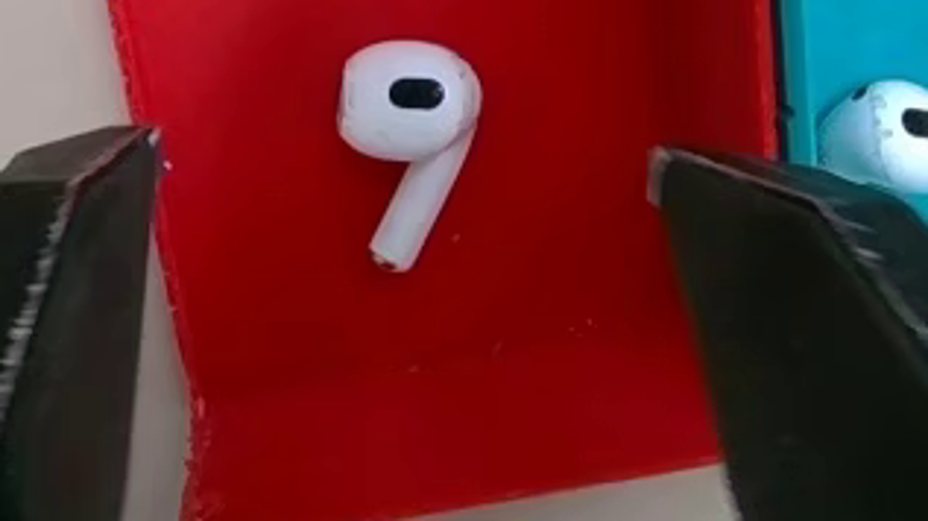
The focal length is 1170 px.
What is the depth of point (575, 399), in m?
0.14
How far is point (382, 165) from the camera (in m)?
0.15
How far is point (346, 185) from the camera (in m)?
0.15
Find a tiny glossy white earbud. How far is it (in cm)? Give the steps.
Location: (411, 92)
Endpoints: (411, 42), (411, 267)
Apparent span = 267 − 42 = 225 px
Actual span ≈ 2.9 cm
Distance = focal length × actual span ÷ apparent span = 1170 × 2.9 ÷ 225 = 15.1 cm
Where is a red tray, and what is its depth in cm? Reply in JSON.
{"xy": [522, 367], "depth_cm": 15.2}
